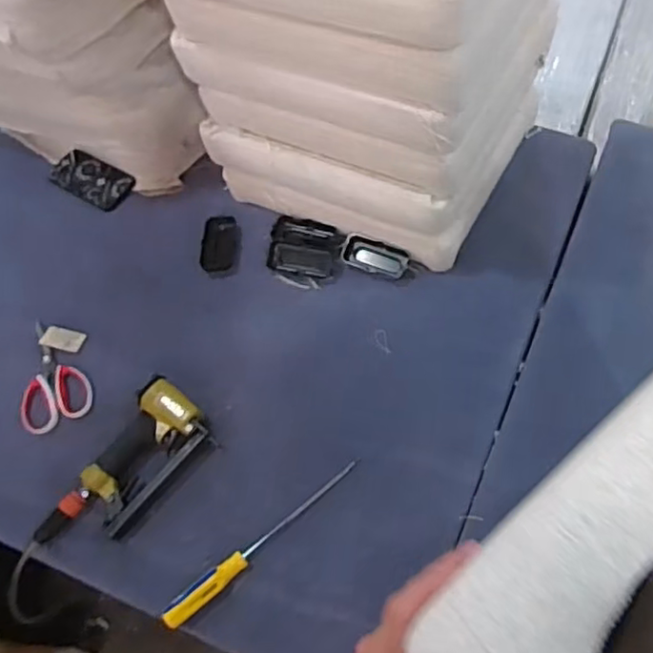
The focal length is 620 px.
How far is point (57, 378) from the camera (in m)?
0.953
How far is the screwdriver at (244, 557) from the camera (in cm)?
81.9
